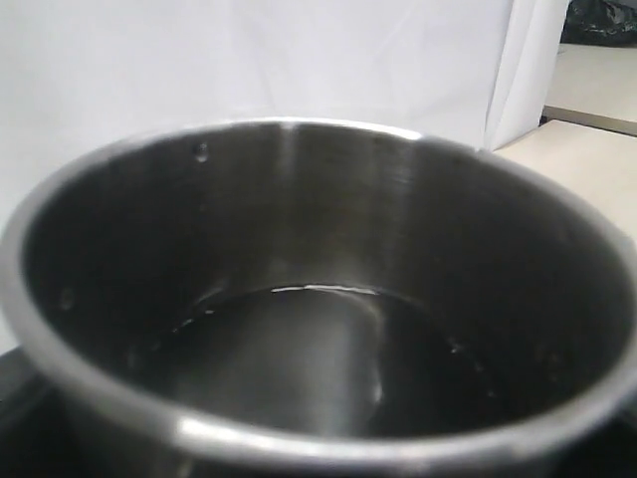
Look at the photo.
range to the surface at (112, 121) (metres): 0.366
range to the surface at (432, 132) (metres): 0.675
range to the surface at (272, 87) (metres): 0.459
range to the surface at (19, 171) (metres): 0.333
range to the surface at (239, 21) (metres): 0.414
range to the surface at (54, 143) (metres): 0.343
